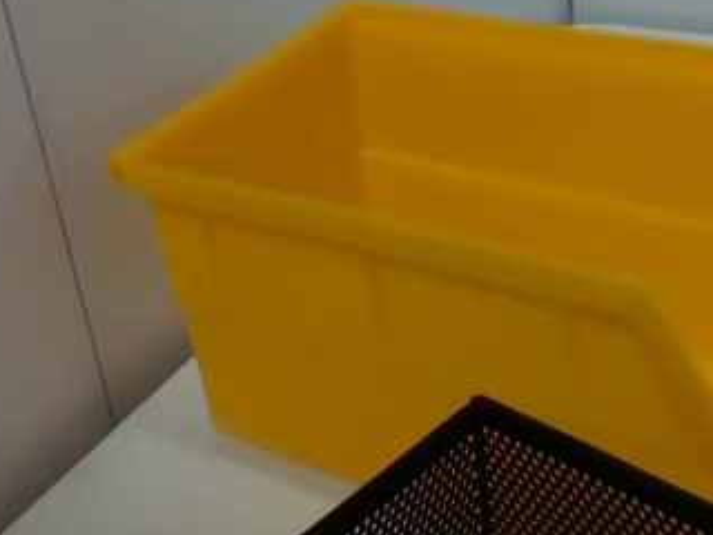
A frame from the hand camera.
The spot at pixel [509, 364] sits 38.1 centimetres from the camera.
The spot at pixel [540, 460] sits 31.5 centimetres from the camera.
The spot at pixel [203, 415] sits 50.6 centimetres from the camera.
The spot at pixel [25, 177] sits 46.1 centimetres from the camera.
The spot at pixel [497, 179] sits 50.6 centimetres from the camera.
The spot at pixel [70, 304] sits 49.3 centimetres from the camera.
